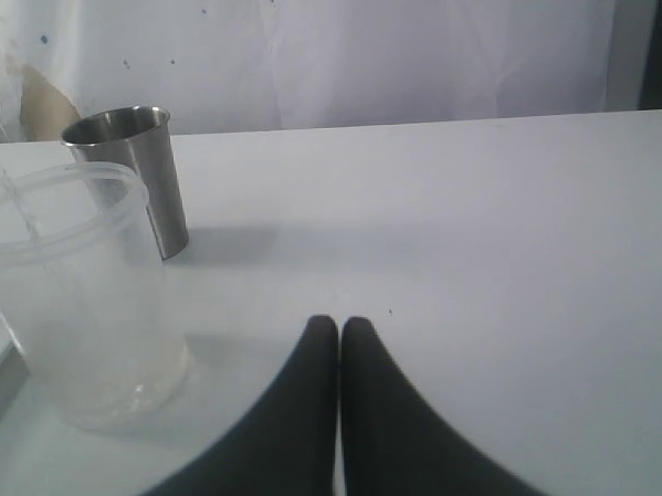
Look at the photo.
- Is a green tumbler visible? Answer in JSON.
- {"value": false}
- Where in the image do you see the steel tumbler, and how far from the camera (in inches)? Answer in JSON.
- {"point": [165, 194], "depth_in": 18.0}
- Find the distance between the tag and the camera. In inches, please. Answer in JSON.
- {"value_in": null}
- depth from camera for point (x=460, y=159)
In inches, please. Answer in JSON.
- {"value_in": 23.6}
- Is there a frosted container in this image? Answer in JSON.
- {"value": true}
- Which is further into the scene, point (x=508, y=155) or point (x=109, y=400)? Answer in JSON.
- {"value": "point (x=508, y=155)"}
